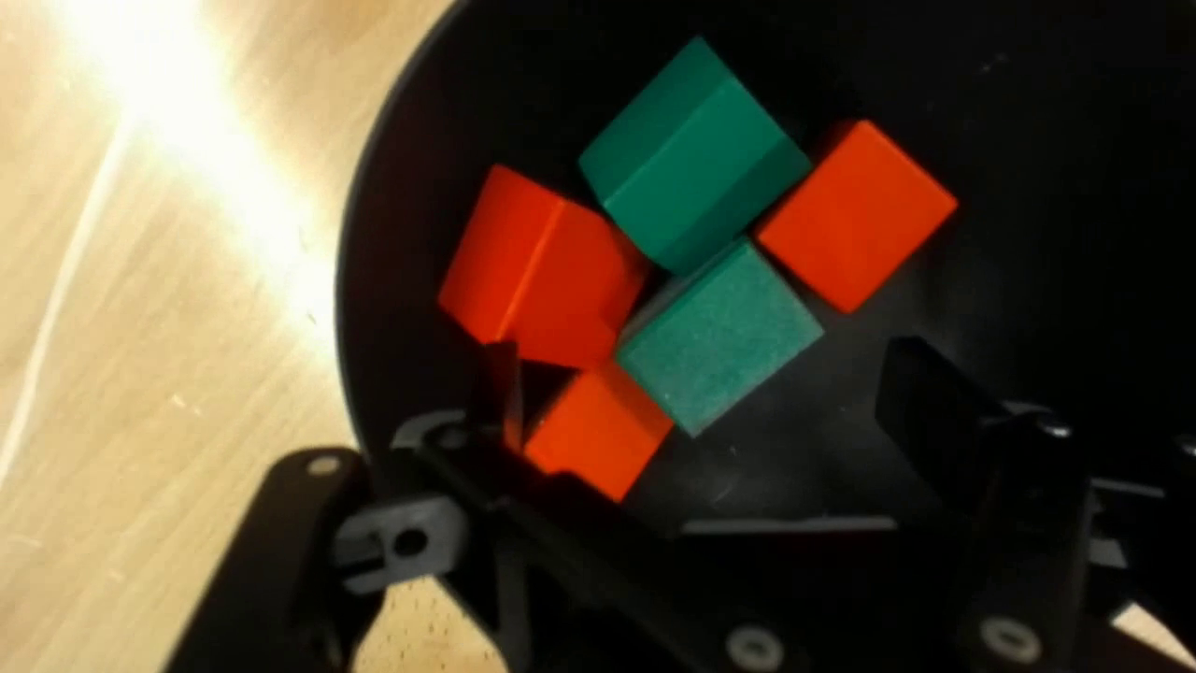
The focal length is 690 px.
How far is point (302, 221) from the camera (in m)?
0.201
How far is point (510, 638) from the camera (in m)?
0.101
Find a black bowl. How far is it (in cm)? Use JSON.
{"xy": [1032, 94], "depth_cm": 13.5}
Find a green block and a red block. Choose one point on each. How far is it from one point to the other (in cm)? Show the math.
Green block: at (691, 162), depth ≈ 13.9 cm
Red block: at (542, 286), depth ≈ 14.6 cm
Offset across the image ≈ 4.0 cm
Depth offset = 14.6 − 13.9 = 0.7 cm
Straight-line distance = √(offset across the image² + depth offset²) = √(4.0² + 0.7²) = 4.1 cm
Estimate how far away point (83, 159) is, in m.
0.203
